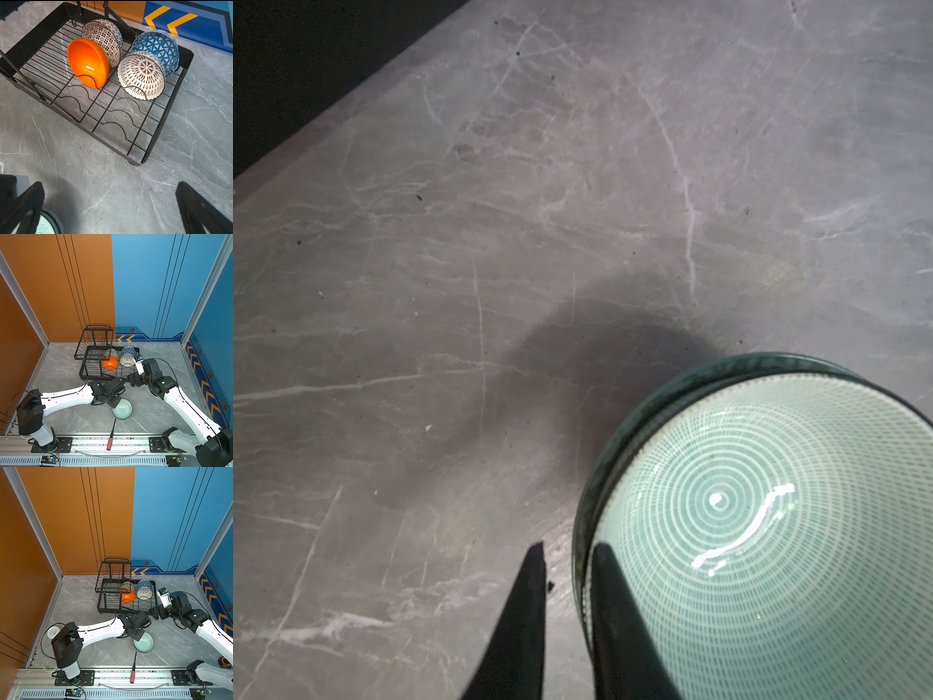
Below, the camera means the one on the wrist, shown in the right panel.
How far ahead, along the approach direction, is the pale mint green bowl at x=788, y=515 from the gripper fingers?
around 4 cm

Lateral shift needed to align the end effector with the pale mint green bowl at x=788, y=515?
right: 8 cm

